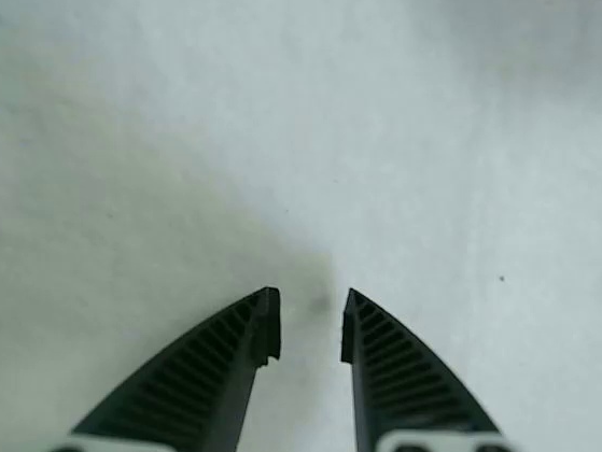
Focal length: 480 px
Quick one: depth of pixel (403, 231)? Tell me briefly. Looks like 5.3 inches.
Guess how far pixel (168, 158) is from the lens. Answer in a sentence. It's 5.1 inches away.
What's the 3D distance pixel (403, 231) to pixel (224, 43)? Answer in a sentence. My estimate is 2.7 inches.
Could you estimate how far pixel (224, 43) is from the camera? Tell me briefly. 5.0 inches.
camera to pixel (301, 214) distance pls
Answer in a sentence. The camera is 5.2 inches from pixel (301, 214).
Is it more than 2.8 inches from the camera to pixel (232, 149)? Yes.
